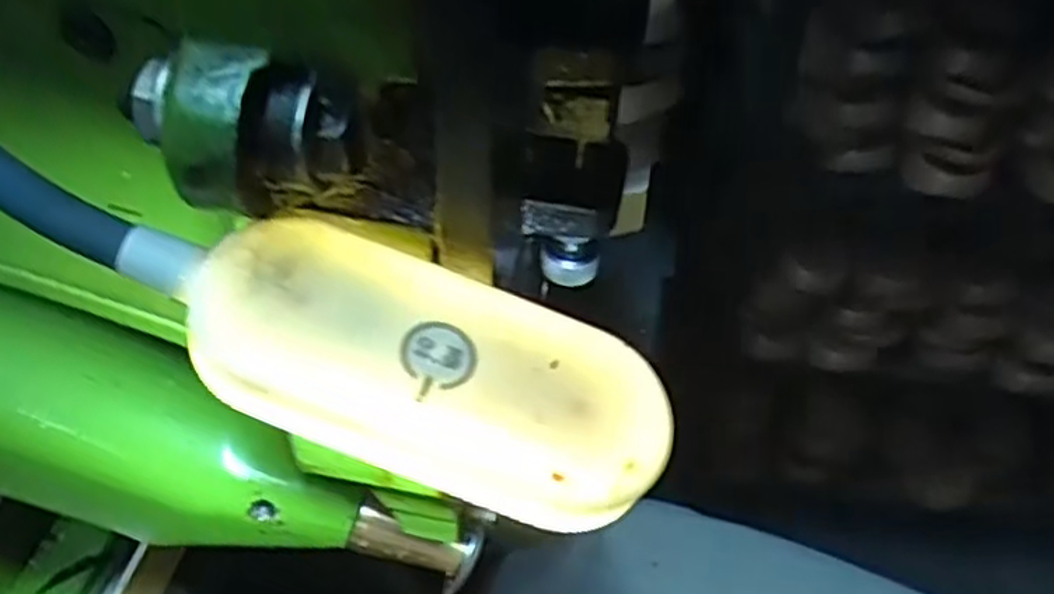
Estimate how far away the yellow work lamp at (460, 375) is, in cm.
15.0
